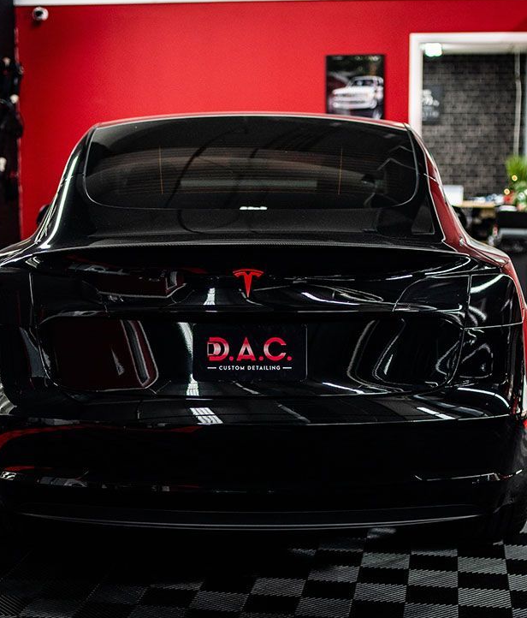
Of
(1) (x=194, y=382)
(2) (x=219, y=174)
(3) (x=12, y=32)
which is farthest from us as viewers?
(3) (x=12, y=32)

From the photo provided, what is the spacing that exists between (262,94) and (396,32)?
112cm

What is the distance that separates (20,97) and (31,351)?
625 cm

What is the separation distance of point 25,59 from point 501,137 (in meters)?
7.90

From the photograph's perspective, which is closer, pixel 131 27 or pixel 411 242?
pixel 411 242

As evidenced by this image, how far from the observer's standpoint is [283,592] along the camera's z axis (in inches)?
112

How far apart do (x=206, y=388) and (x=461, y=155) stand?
41.0 ft

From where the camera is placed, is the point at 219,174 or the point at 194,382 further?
the point at 219,174

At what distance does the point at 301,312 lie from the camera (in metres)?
2.38

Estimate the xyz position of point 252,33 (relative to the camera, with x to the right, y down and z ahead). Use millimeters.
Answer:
(-82, -2108, 8043)

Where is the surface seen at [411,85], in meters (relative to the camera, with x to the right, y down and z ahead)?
(1.14, -1.72, 8.10)

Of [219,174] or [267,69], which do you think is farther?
[267,69]

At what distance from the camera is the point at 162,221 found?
275 centimetres

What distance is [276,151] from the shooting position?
3135 mm

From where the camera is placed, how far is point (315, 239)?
2537 millimetres

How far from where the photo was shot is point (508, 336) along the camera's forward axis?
2.50 meters

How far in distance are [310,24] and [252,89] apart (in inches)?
26.0

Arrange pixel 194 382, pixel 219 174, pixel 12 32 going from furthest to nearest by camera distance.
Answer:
pixel 12 32 → pixel 219 174 → pixel 194 382

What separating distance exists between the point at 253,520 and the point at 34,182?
21.0 ft

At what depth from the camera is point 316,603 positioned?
9.09 feet

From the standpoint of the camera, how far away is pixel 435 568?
9.99ft

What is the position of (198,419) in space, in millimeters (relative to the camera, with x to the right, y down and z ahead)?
(-143, 244, 2336)

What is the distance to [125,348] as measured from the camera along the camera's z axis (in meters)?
2.39
